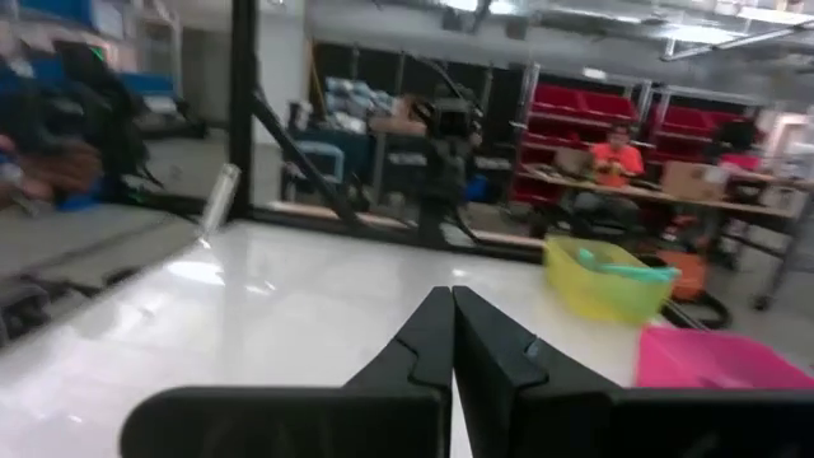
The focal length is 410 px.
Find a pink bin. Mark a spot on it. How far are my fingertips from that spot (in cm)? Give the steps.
Where the fingertips would meet: pixel (448, 301), depth: about 10.9 cm
Pink bin: pixel (684, 345), depth: about 41.9 cm
Forward = object depth - fingertip depth = 41.9 - 10.9 = 31.0 cm
Right of the fingertips: about 27.3 cm
Down from the fingertips: about 9.8 cm
Total distance = sqrt(forward^2 + right^2 + down^2) = sqrt(31.0^2 + 27.3^2 + 9.8^2) = 42.5 cm
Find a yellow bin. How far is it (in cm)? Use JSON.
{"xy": [606, 297], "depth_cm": 55.2}
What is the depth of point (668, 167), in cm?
308.3
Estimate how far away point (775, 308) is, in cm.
311.7
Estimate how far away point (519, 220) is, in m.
4.071
